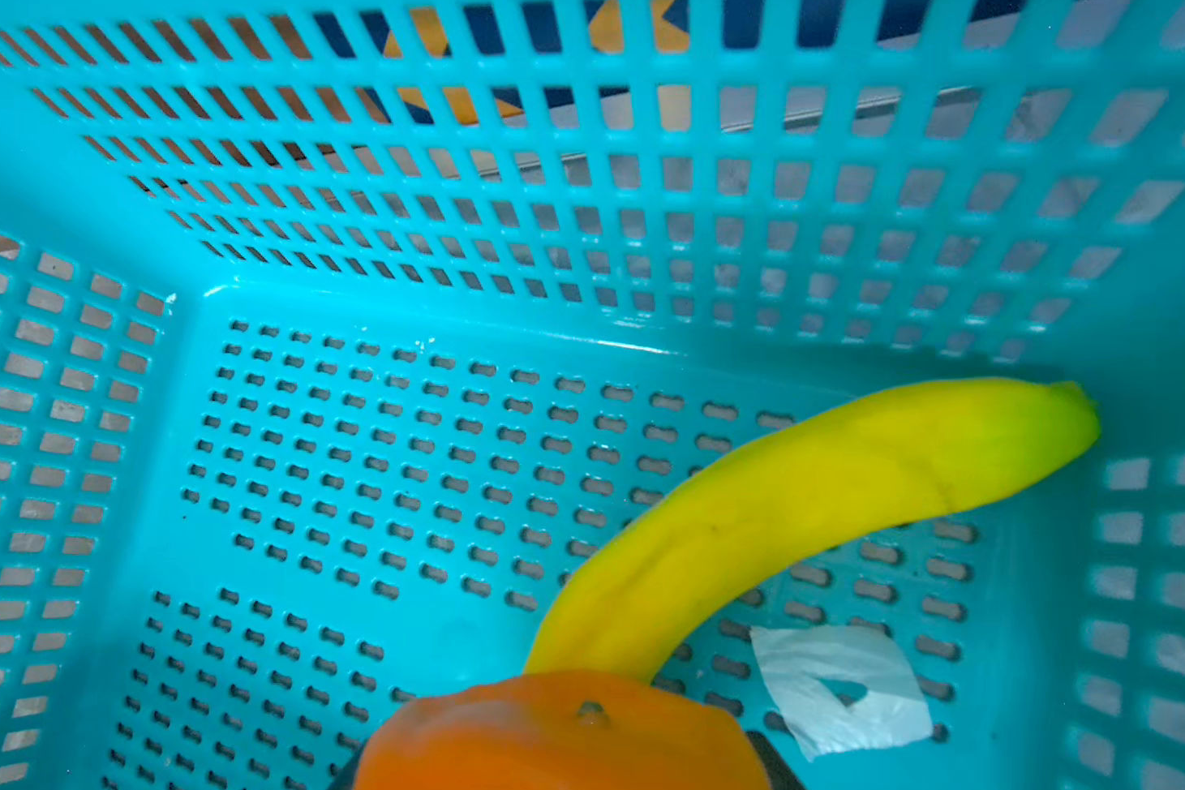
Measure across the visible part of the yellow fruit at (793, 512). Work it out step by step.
Real span ≈ 12.1 cm
Edge pixels: (533, 645), (1045, 385)
Span in pixels = sqrt((1045 - 533)^2 + (645 - 385)^2) = 574 px
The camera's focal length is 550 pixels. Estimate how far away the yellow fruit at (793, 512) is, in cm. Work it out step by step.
Depth = focal length * real span / span in pixels = 550 * 12.1 / 574 = 11.6 cm
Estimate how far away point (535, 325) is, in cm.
17.0
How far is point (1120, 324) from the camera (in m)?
0.106
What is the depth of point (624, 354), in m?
0.163
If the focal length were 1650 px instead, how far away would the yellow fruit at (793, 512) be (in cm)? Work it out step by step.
Depth = focal length * real span / span in pixels = 1650 * 12.1 / 574 = 34.8 cm
